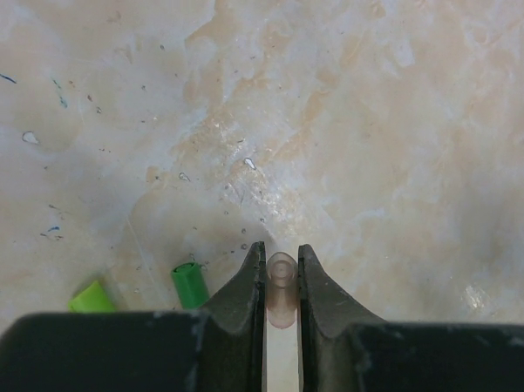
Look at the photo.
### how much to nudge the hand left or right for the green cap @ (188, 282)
left: 0.041 m

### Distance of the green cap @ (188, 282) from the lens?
0.146 m

